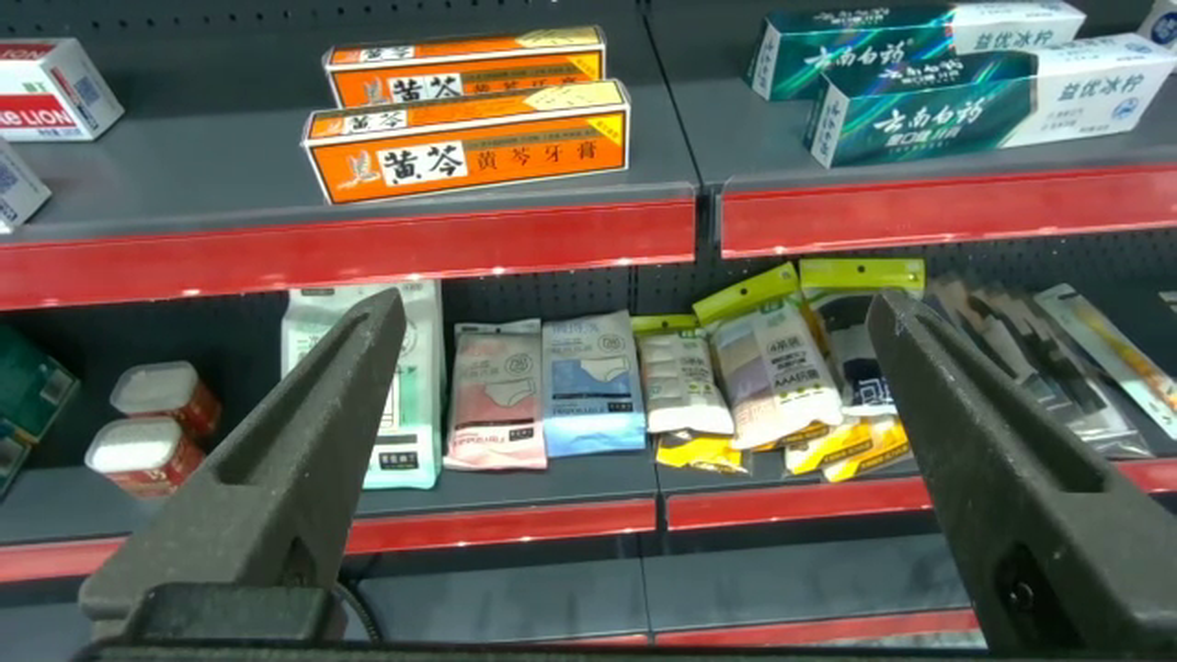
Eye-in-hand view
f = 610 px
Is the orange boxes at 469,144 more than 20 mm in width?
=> yes
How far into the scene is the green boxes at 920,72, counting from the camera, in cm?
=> 36.3 cm or so.
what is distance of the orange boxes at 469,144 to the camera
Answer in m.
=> Looks like 0.350 m.
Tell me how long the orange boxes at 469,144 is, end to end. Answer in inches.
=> Estimated 7.1 in.
